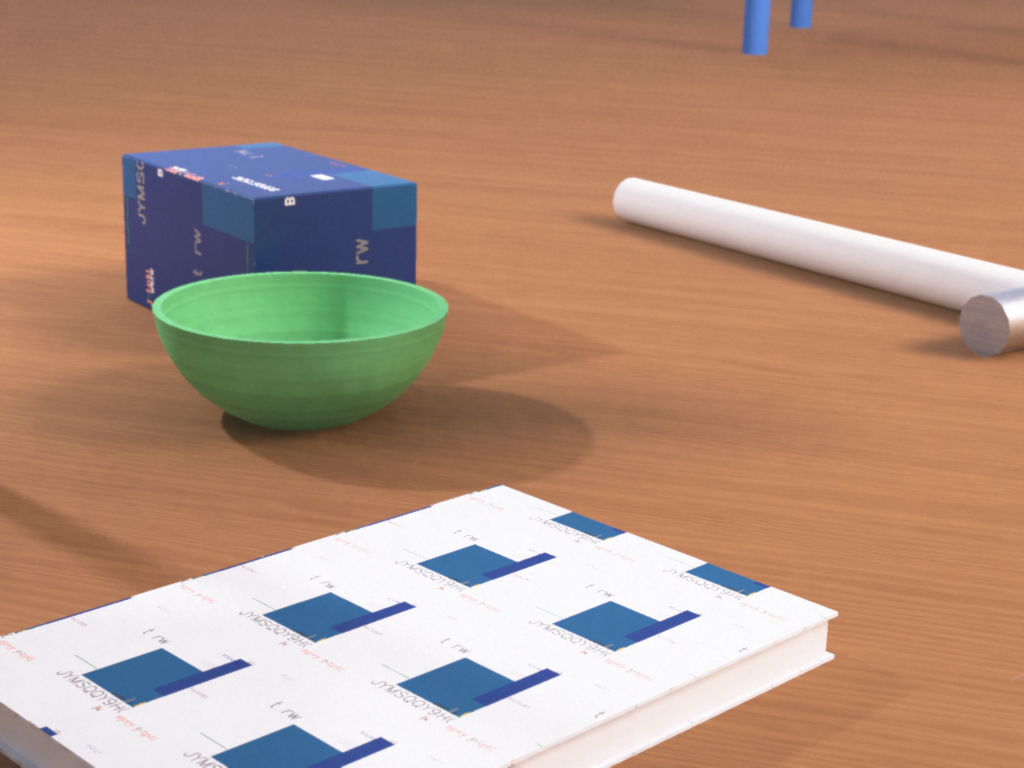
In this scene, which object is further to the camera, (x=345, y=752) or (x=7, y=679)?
(x=7, y=679)

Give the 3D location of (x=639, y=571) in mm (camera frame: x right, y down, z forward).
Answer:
(35, 51, 475)

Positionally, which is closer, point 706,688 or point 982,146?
point 706,688

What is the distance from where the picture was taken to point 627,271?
88.7 cm

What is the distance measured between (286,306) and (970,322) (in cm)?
29.3

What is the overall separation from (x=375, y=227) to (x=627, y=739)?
0.37 meters

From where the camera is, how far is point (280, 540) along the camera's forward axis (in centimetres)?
52.5

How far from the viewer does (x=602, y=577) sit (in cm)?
47.1

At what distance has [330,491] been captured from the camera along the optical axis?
1.859ft

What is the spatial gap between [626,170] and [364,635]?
0.79m

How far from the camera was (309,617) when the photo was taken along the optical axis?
1.446ft

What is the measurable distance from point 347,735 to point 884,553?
0.690 feet

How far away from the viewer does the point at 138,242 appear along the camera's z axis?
783 millimetres

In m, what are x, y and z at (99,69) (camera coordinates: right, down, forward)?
(-0.388, -0.296, 1.645)

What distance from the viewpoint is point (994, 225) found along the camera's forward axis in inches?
40.62

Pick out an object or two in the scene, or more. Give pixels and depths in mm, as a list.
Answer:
- box (260, 217): 694 mm

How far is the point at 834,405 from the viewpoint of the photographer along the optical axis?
0.67 metres

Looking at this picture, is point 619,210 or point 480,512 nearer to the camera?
point 480,512
